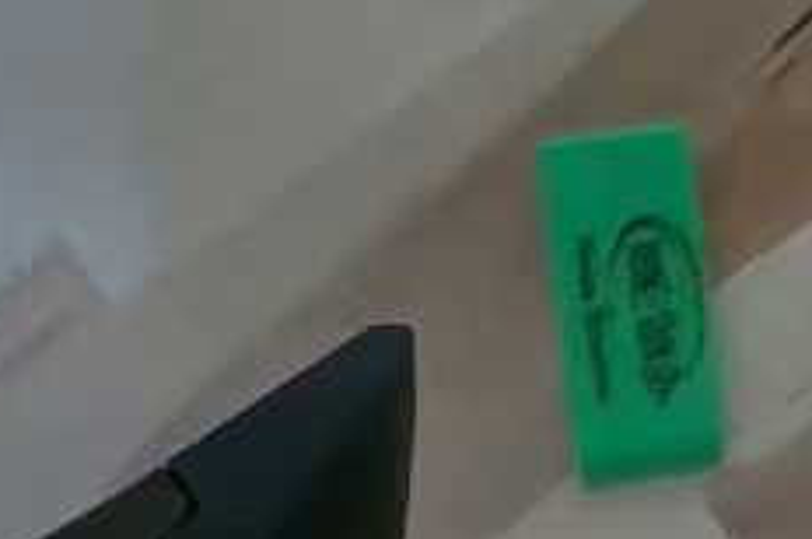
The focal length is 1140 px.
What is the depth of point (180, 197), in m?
0.144
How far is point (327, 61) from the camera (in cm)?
14.1
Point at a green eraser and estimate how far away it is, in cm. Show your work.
Location: (617, 183)
Endpoints: (611, 129), (654, 473)
Size in pixels = sqrt((654 - 611)**2 + (473 - 129)**2) = 347 px
Actual size ~ 4.6 cm
Depth = focal length * actual size / size in pixels = 1140 * 4.6 / 347 = 15.1 cm
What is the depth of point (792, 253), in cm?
14.8
